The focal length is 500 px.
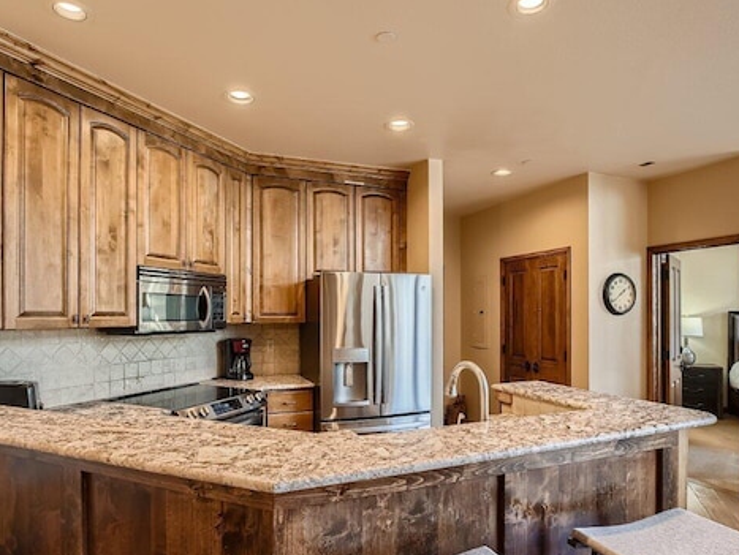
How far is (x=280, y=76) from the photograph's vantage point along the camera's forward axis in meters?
2.52

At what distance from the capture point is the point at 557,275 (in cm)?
458

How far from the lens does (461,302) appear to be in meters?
6.32

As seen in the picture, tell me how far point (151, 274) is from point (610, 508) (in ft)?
8.24

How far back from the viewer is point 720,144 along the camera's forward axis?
352 centimetres

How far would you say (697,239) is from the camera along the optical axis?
4.04 metres

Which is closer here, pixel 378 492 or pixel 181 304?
pixel 378 492

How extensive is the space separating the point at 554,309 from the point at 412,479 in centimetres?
366

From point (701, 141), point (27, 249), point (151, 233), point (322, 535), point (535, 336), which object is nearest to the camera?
point (322, 535)

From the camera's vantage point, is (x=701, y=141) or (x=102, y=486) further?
(x=701, y=141)

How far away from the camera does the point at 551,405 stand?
7.19ft

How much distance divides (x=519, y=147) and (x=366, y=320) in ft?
5.40

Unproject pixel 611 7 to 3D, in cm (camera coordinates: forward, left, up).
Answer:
(193, -91, 101)

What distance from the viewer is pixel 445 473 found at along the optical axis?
4.47 ft

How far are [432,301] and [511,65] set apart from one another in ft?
6.01

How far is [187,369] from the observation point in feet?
11.9

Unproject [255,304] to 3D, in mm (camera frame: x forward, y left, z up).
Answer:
(3713, 850, -211)

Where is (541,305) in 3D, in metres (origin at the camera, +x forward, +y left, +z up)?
(4.78, -1.68, -0.29)

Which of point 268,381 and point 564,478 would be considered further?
point 268,381

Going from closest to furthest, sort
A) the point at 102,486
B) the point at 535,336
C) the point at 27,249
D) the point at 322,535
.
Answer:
1. the point at 322,535
2. the point at 102,486
3. the point at 27,249
4. the point at 535,336

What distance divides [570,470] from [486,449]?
1.40ft

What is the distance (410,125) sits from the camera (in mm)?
3139

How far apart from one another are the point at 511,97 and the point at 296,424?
2.51 meters
